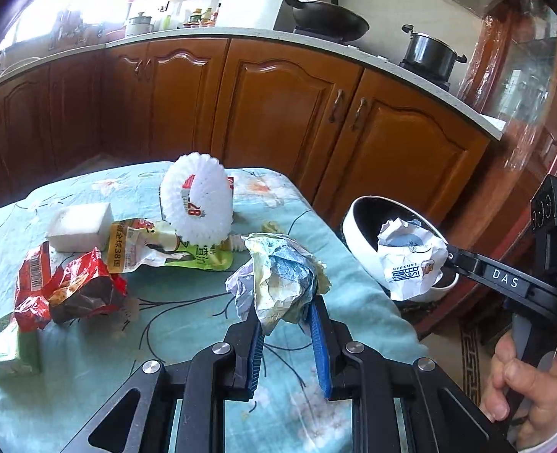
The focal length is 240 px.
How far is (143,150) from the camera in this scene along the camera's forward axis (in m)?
1.04

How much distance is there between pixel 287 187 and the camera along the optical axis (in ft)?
1.25

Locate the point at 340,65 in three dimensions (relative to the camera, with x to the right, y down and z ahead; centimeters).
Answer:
(17.4, -47.7, 55.7)

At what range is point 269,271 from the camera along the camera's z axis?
117 millimetres

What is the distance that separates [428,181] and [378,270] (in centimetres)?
56.1

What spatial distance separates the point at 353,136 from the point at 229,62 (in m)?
0.50

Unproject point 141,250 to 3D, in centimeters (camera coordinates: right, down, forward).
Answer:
(-13.2, 2.1, 19.8)

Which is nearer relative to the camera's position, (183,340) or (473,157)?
(183,340)

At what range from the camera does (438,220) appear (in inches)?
27.11

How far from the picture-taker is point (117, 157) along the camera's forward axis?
1.17 m

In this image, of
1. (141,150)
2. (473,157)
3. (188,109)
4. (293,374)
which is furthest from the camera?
(141,150)

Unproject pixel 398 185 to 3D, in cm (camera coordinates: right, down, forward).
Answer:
(39.1, -14.0, 69.5)

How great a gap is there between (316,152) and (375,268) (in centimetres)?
56.6

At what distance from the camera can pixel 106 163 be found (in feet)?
3.67

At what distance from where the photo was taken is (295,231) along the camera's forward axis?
0.992 feet

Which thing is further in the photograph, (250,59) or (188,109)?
(188,109)

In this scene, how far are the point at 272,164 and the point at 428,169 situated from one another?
538 millimetres

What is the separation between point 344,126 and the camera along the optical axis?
665 mm

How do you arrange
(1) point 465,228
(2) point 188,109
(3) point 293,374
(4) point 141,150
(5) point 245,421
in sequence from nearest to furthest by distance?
(5) point 245,421 → (3) point 293,374 → (1) point 465,228 → (2) point 188,109 → (4) point 141,150

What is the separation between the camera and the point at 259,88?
0.69 metres

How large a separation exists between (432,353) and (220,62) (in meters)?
1.38

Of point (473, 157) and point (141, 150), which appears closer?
point (473, 157)

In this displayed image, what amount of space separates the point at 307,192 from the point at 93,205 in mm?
715
